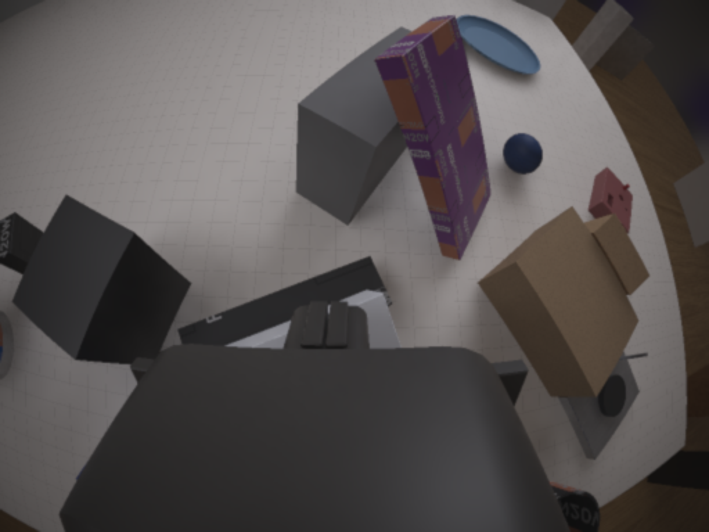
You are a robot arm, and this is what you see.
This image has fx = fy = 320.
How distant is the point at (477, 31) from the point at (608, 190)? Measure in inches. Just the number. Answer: 12.3
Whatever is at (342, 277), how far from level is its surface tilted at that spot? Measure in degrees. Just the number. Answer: 0
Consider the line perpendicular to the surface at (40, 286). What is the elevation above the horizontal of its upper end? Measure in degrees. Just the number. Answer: 90
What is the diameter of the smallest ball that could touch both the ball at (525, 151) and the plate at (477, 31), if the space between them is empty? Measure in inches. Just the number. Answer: 5.9
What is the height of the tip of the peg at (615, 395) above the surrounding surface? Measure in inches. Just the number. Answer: 0.3
